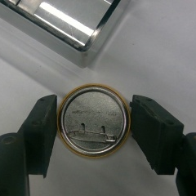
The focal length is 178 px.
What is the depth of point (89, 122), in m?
0.090
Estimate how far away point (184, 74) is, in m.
0.109
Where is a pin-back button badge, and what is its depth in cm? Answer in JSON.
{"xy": [93, 120], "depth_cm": 9.0}
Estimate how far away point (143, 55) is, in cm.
11.0
